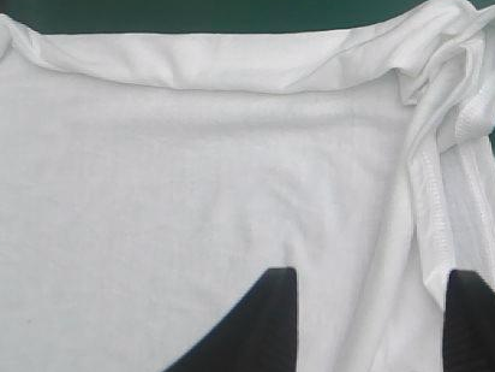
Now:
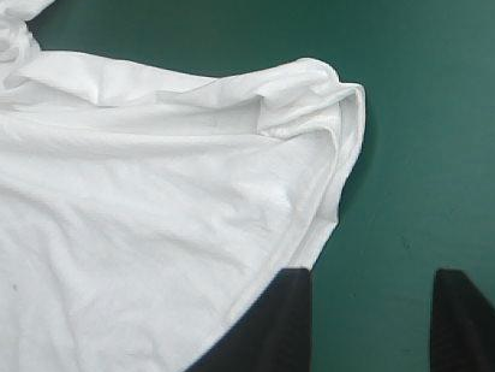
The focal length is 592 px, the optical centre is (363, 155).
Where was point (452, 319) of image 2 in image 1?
on the gripper
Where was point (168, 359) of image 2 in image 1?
[140, 357]
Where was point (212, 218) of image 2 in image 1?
[183, 203]
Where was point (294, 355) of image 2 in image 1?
on the gripper
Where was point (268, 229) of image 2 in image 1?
[245, 215]
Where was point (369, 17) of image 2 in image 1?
out of view
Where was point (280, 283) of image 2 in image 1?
on the gripper
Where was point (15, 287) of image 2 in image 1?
out of view
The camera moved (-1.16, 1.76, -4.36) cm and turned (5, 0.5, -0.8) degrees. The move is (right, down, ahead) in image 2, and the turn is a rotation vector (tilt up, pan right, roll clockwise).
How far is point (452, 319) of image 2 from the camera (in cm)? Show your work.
In image 1: it moves with the camera, so can't triangulate
Depth ≈ 9.7 cm
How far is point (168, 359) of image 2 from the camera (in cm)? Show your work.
In image 1: (140, 357)
Lens distortion: small
Corrected for the turn = (140, 357) rotated by (-5, -0.5, 0.8) degrees = (123, 414)
Shift in y = 414 − 359 = 55 px
Pixels from centre = 414 − 155 = 259 px
Depth = (focal length × move down − pixels from centre × move ahead) / shift = (592 × 1.76 − 259 × (-4.36)) / 55 = (1041.92 − (-1129.24)) / 55 = 2171.16 / 55 = 39.5 cm
